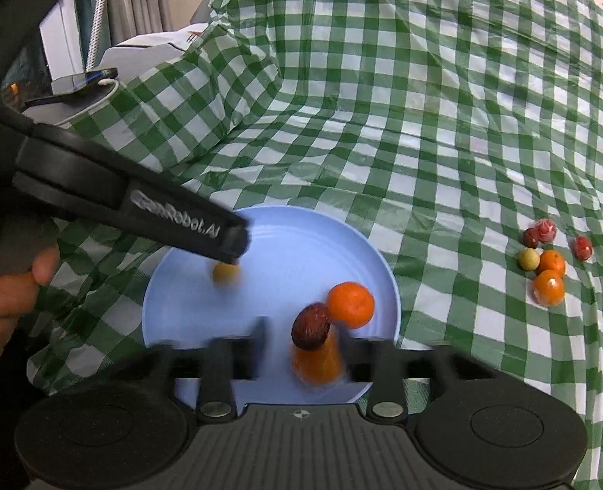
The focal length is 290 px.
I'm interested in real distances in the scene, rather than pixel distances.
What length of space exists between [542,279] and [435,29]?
1.515 ft

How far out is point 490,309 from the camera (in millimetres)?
224

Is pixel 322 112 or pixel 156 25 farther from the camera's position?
pixel 156 25

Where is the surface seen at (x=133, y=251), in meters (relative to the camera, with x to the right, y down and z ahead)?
(-0.176, 0.006, 0.269)

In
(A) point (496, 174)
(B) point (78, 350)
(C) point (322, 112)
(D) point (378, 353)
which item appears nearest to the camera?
(D) point (378, 353)

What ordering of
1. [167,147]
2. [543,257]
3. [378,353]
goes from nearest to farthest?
[378,353] < [543,257] < [167,147]

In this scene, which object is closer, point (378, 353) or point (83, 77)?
point (378, 353)

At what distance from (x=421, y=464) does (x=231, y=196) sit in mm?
315

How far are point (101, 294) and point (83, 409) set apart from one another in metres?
0.206

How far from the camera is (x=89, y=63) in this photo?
0.470 m

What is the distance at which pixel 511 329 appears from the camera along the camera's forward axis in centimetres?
20.8

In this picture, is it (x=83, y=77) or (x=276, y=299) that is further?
(x=83, y=77)

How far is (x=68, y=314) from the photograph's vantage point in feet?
0.628

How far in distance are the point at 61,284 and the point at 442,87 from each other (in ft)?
1.976

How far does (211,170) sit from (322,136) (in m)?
0.178

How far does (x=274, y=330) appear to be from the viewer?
8.53 inches

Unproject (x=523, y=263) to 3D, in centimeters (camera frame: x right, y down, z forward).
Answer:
(24.2, 1.8, 25.0)

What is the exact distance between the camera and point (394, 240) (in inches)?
11.08

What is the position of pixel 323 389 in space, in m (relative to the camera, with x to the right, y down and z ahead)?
(0.015, 0.096, 0.178)

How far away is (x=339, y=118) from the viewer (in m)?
0.472

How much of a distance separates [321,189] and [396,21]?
378mm

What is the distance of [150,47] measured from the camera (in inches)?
13.43

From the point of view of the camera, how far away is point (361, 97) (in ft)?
1.556
